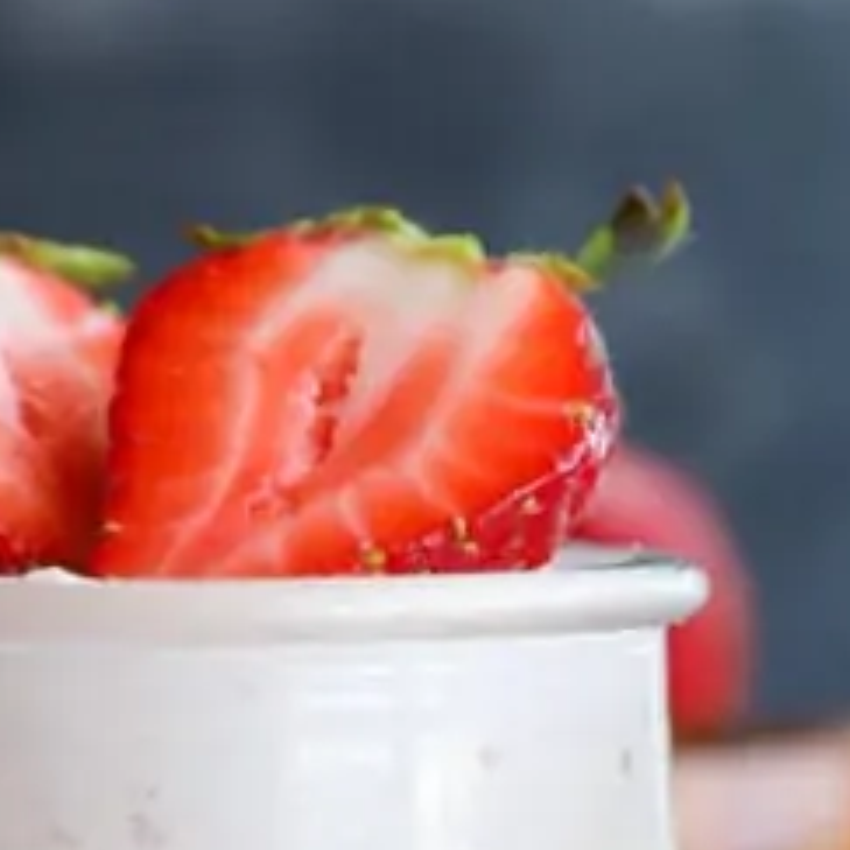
**Question:** Estimate, in the real 3D scene, the distance from point (823, 774) to the strawberry half at (362, 404).
**Answer:** approx. 21.2 cm

**Question:** distance camera the strawberry half at (362, 404)
**Answer:** approx. 45.7 cm

**Question:** Verify: point (823, 774) has smaller depth from the camera than point (113, 634).
**Answer:** no

**Question:** Checking: how far is point (547, 414) from my camera right now?
**Answer:** approx. 46.0 cm

**Question:** For the log: distance between point (547, 414) and point (543, 383)?
**Answer:** approx. 0.2 cm

